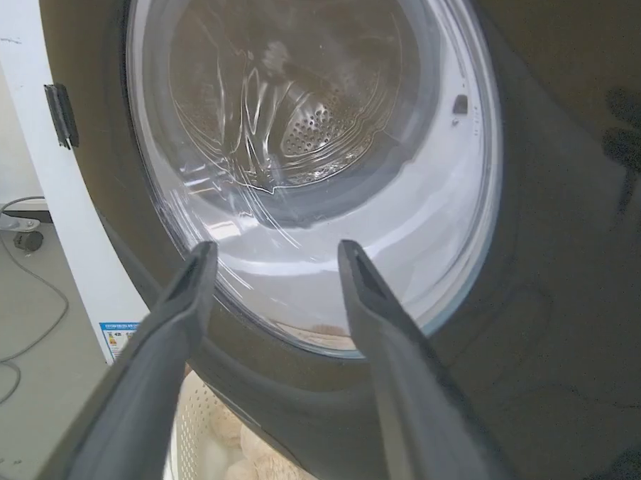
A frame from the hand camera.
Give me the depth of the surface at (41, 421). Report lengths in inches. 20.3
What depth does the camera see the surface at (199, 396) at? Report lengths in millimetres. 483
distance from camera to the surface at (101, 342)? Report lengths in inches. 21.3
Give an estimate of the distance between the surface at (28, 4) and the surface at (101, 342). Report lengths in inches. 19.0
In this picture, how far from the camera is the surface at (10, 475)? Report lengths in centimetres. 44.6
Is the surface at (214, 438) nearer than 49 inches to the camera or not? Yes.
